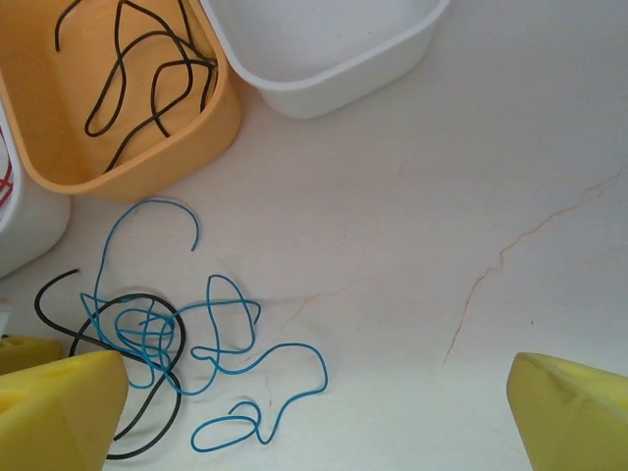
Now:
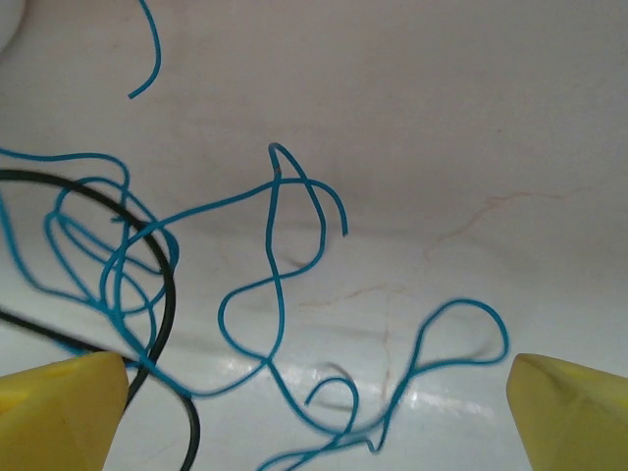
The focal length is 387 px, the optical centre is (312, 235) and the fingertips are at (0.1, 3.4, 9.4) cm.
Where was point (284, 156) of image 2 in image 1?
[231, 285]
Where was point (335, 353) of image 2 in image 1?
[244, 391]
